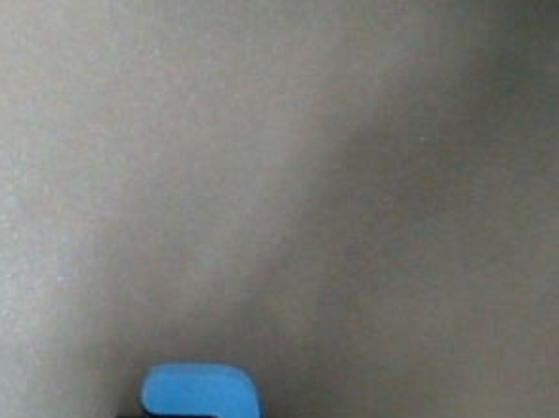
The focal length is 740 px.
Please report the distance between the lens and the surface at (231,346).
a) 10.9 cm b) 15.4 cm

b

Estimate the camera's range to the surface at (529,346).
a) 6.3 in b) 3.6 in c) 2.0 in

a

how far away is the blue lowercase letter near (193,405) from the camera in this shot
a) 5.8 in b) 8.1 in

a

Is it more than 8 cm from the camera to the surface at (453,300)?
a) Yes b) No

a

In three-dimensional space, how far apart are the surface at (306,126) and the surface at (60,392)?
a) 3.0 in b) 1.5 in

a

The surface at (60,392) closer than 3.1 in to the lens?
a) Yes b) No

b

